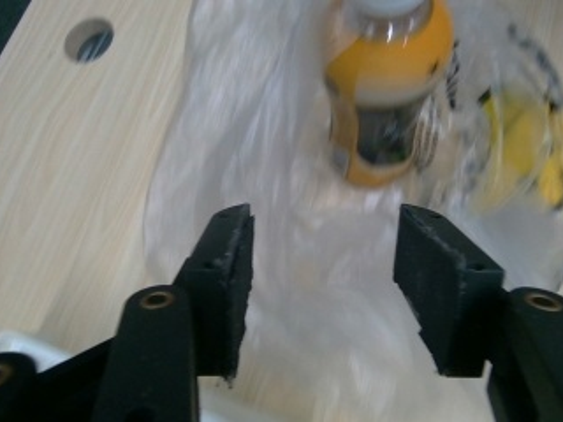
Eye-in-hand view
Q: Find the depth of the surface at 396,183.
A: Approximately 26.1 cm.
Q: Is distance camera to the surface at 88,232 smaller than 20 cm?
A: No.
Q: camera to the surface at 153,181 distance pls
A: Approximately 30.3 cm.
Q: Which of the surface at 71,331 or the surface at 447,391 is the shorter distance from the camera?
A: The surface at 447,391.
Q: How far away does the surface at 124,264 sit from the point where this was shot?
A: Approximately 28.9 cm.
Q: Less than 70 cm from the camera: is that where the surface at 67,276 is?
A: Yes.
